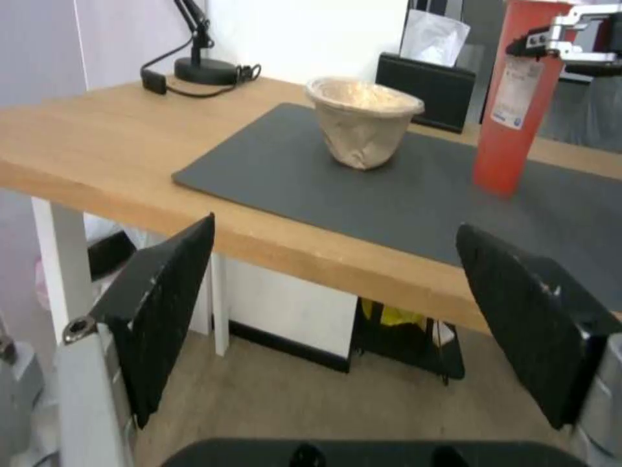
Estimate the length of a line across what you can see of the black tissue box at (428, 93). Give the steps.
True span ≈ 19.7 cm
Opposite edges: (375, 81), (469, 103)
Span in pixels = √((469 - 375)² + (103 - 81)²) = 97 px
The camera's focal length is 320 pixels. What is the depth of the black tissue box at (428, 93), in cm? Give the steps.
Distance = focal length · true span / span in pixels = 320 · 19.7 / 97 = 65.0 cm
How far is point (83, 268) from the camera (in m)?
0.447
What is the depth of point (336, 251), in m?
0.259
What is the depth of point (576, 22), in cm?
29.7
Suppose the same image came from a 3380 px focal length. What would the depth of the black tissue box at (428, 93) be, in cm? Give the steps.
Distance = focal length · true span / span in pixels = 3380 · 19.7 / 97 = 686.5 cm
